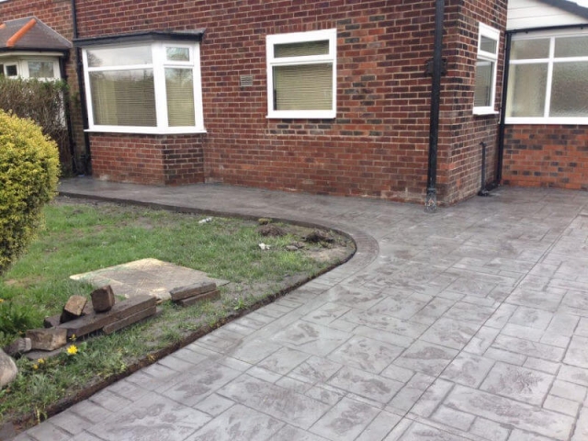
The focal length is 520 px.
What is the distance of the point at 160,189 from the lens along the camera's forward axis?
32.3 feet

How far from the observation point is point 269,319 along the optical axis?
159 inches

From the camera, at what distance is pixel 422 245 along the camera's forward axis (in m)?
5.96

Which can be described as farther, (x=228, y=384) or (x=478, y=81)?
(x=478, y=81)

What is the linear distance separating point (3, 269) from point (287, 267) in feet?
8.26

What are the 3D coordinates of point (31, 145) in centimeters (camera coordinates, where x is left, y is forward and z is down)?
(164, 326, -47)

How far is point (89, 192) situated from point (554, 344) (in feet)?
27.4

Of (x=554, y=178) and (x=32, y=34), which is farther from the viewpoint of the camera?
(x=32, y=34)

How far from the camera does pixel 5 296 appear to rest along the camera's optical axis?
4418 millimetres

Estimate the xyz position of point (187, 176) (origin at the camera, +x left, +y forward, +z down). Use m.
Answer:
(2.13, 10.45, -0.87)

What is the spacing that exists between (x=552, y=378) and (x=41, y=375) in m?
3.06

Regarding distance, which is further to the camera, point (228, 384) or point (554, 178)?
point (554, 178)

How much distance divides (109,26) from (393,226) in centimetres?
790

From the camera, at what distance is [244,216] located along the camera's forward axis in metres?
7.43

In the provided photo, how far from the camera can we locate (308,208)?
800 cm

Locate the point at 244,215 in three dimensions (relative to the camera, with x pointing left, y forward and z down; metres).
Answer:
(0.70, 7.43, -0.07)

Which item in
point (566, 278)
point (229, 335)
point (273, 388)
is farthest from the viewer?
point (566, 278)

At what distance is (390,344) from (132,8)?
9.60 metres

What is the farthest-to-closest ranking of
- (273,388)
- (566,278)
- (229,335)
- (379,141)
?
(379,141) > (566,278) > (229,335) > (273,388)

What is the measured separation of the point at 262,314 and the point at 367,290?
3.32 ft

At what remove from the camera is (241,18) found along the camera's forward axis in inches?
369

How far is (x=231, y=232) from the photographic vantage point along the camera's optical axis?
6594 millimetres

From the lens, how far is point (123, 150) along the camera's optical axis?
10.8 metres
